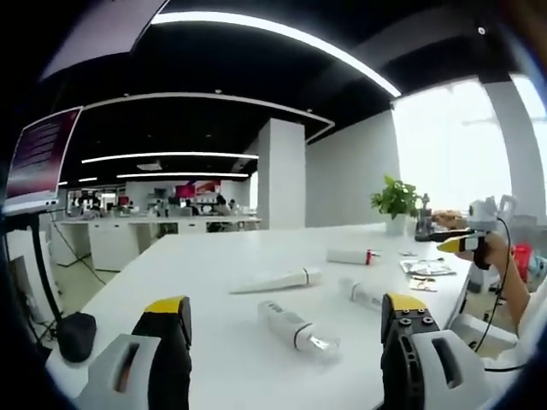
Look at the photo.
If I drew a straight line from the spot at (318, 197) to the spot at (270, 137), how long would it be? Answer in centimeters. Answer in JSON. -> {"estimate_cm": 156}
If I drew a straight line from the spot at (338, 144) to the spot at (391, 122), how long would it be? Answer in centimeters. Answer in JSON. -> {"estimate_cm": 118}
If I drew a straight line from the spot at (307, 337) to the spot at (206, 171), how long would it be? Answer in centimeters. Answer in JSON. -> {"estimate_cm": 565}
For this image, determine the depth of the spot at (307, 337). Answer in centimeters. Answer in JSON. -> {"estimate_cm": 16}
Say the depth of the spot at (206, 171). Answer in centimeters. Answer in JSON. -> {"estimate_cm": 508}
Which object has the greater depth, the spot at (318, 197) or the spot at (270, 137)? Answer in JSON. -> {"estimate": "spot at (318, 197)"}
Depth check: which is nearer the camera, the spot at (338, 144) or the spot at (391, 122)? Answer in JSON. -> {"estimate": "spot at (391, 122)"}
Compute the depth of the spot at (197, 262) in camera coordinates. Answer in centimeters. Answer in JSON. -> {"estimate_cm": 47}
